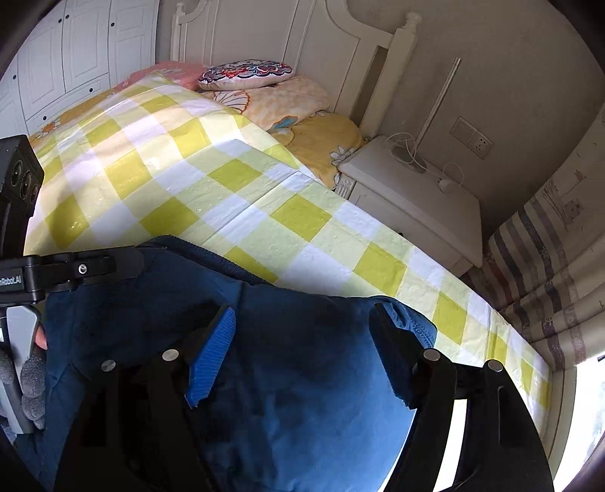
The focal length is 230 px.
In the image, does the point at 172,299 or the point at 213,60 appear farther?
the point at 213,60

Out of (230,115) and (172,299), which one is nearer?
(172,299)

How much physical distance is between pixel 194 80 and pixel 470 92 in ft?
3.83

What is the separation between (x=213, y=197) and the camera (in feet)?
0.89

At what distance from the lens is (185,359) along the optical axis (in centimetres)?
7.0

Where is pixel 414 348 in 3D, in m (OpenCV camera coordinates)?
(0.044, 0.040, 0.081)

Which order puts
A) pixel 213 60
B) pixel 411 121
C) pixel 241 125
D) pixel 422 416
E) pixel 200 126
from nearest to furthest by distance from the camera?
pixel 422 416, pixel 200 126, pixel 241 125, pixel 411 121, pixel 213 60

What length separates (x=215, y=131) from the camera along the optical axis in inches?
12.83

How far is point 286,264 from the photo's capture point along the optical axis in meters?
0.24

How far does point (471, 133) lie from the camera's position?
0.64 m

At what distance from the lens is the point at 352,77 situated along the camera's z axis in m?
0.73

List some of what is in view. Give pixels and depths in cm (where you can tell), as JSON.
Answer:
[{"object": "white nightstand", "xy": [416, 189], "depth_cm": 66.1}, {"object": "jacket", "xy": [295, 416]}, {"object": "striped curtain", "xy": [548, 265]}, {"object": "pillows", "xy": [246, 72], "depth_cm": 62.5}, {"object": "white headboard", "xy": [303, 38]}, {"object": "bed cover", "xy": [189, 182], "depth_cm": 27.7}]

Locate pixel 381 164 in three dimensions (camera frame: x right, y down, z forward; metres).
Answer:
(0.252, -0.280, 0.699)

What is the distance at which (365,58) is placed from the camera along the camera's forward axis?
645 mm

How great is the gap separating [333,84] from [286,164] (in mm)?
734

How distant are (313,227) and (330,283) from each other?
0.244 ft

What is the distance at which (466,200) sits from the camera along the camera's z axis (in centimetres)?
72.7

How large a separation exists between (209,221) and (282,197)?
0.10 m
